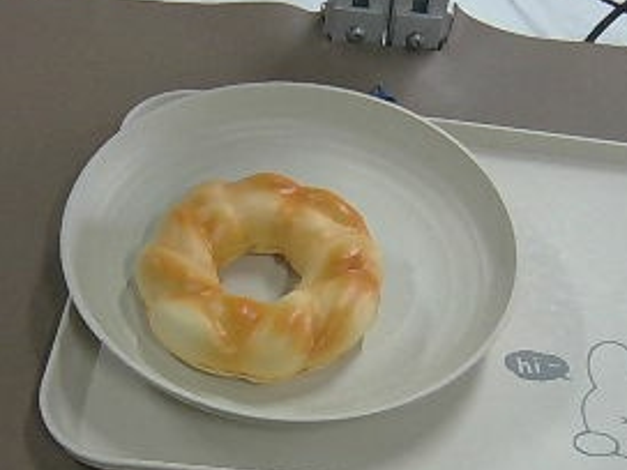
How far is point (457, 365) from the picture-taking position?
0.429 metres

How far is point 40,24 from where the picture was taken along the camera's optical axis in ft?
1.985

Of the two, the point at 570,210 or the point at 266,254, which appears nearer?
the point at 266,254

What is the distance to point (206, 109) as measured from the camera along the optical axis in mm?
526

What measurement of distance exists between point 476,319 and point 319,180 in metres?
0.111

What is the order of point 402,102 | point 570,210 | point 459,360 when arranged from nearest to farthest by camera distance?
point 459,360 → point 570,210 → point 402,102

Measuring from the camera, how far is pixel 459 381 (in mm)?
453

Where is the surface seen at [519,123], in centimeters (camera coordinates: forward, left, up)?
(57.9, -11.1, 5.9)

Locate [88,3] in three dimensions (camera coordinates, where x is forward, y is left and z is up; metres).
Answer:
(0.622, 0.124, 0.127)

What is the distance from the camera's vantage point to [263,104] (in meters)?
0.534

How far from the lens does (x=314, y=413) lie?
1.408ft

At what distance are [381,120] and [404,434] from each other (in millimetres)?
170

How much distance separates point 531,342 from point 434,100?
16.8 centimetres

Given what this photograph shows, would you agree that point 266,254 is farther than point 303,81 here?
No

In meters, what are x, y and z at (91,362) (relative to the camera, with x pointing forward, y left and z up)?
(0.446, 0.092, -0.053)

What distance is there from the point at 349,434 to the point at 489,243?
0.387 ft

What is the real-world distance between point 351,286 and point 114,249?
0.352 feet

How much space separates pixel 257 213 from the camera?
0.472m

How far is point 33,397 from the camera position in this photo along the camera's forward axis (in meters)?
0.436

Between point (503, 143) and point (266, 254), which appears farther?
point (503, 143)

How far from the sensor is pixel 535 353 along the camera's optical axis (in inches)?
18.43

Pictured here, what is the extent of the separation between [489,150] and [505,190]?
0.028 metres

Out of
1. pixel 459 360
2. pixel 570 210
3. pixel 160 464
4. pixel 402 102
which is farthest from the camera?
pixel 402 102
